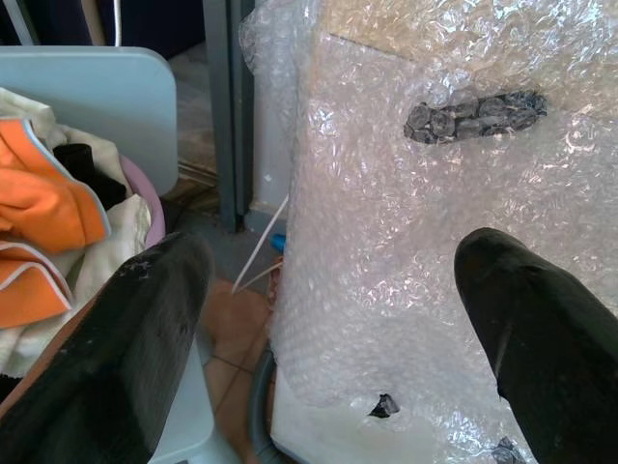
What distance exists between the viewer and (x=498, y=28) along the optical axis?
0.475 feet

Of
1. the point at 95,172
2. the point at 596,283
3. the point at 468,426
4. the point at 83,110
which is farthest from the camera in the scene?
the point at 83,110

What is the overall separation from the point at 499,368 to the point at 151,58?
1.529 ft

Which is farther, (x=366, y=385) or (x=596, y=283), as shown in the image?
(x=366, y=385)

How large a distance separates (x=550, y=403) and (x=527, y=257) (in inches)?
1.11

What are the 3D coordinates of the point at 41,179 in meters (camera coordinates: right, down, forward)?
(-0.186, -0.037, 0.263)

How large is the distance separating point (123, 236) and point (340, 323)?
0.601 ft

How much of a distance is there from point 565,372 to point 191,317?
0.07 meters

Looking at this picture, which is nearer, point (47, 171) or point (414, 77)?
point (414, 77)

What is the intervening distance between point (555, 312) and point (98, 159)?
385mm

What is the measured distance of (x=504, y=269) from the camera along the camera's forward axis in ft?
0.26

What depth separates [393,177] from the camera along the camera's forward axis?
193 millimetres

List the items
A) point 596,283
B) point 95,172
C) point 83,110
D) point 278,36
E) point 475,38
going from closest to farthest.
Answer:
point 475,38 < point 596,283 < point 278,36 < point 95,172 < point 83,110

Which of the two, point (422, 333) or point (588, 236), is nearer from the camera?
point (588, 236)

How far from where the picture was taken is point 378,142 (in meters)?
0.19

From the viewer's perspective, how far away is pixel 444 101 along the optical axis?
165 millimetres

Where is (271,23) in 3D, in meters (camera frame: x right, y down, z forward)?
(-0.023, -0.112, 0.207)

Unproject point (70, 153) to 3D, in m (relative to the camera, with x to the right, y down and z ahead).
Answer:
(-0.206, -0.068, 0.328)

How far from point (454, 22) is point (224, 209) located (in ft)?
3.04

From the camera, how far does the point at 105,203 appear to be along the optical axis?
332 millimetres

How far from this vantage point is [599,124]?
0.14 metres

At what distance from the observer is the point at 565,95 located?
14.5cm

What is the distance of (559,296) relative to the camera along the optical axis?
0.222ft
